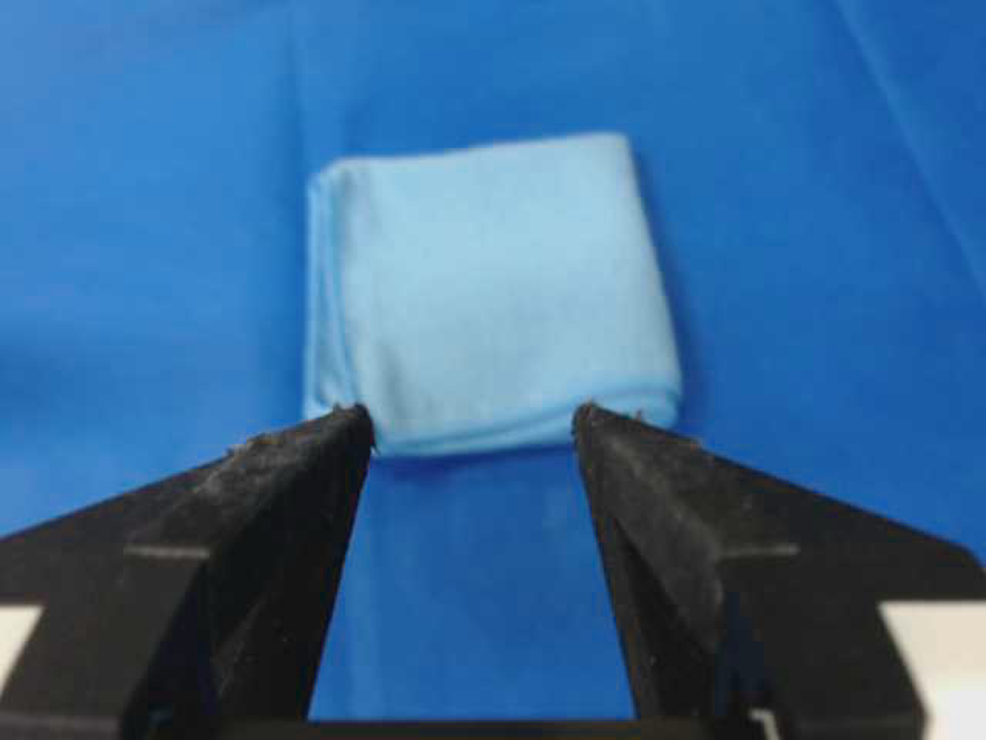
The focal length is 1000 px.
Determine the physical width of the light blue towel.

About 5.9 inches.

What depth would a depth sensor at the camera report for the light blue towel?

About 16.3 inches.

